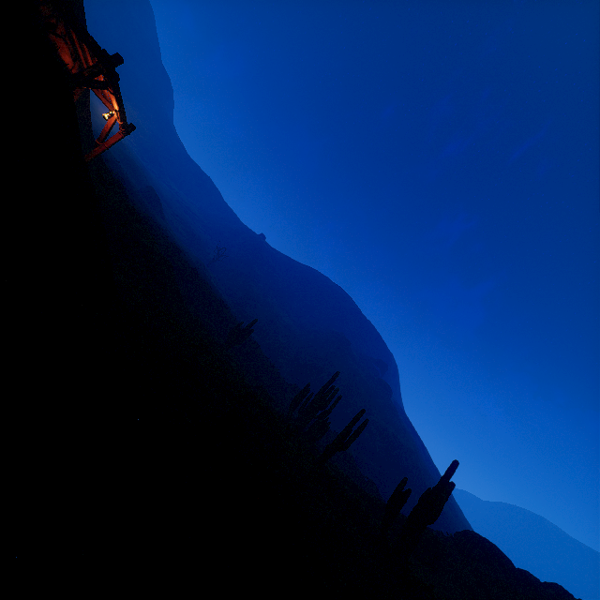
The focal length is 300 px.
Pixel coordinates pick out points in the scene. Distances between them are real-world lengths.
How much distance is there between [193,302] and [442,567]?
27406mm

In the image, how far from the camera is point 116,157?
55594mm

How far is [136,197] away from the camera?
41.3 meters

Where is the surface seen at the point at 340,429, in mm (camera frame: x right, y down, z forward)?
(6669, 21235, 49062)

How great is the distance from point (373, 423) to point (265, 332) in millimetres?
25944

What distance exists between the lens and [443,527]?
46875 millimetres

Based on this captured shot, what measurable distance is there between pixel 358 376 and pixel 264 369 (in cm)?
3389

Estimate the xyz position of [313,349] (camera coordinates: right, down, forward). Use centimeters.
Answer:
(298, 1079, 6575)

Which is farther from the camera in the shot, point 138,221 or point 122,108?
point 138,221

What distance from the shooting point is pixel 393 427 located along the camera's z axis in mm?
58812

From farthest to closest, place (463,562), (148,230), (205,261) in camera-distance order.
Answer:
(205,261), (148,230), (463,562)

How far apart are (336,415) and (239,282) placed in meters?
36.5

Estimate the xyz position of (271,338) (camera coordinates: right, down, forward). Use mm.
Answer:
(-5626, 7656, 59031)

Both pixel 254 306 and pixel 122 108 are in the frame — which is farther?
pixel 254 306

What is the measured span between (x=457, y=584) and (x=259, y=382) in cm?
2167

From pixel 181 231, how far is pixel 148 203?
18.3m

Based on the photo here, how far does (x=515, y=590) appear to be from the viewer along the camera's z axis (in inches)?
645

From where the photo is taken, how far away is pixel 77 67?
11.7 m

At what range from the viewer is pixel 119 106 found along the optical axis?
1145cm

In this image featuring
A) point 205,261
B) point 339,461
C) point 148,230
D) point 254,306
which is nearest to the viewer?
point 148,230

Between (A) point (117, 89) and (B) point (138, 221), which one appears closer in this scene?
(A) point (117, 89)

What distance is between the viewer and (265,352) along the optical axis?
54.7 metres

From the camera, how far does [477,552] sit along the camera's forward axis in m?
18.2
